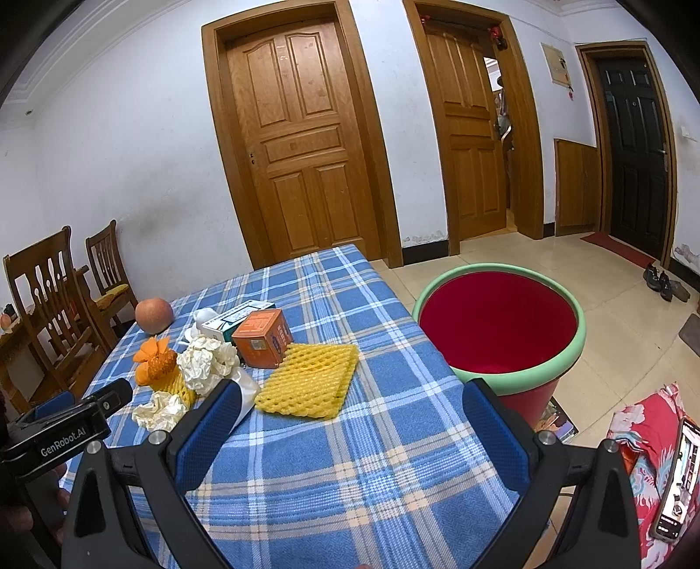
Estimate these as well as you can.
* **the point at (344,184) camera distance (feet):** 6
* **the point at (271,378)/the point at (233,252) closer to camera:** point at (271,378)
* **nearer the camera, the point at (506,463) or the point at (174,213):** point at (506,463)
* **the point at (532,208) distance to camera (feet):** 6
